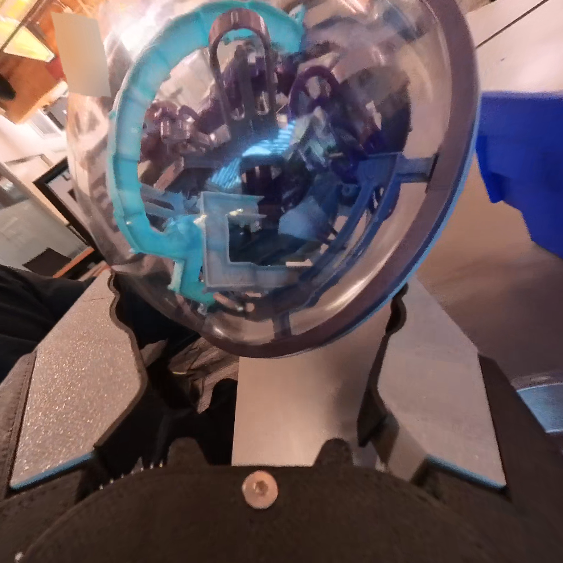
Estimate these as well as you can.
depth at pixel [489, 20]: 0.695 m.
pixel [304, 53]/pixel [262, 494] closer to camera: Pixel [262, 494].
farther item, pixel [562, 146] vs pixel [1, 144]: Pixel [1, 144].
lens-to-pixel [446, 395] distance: 0.074 m.
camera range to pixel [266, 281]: 0.098 m.
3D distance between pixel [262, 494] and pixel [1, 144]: 6.153 m.
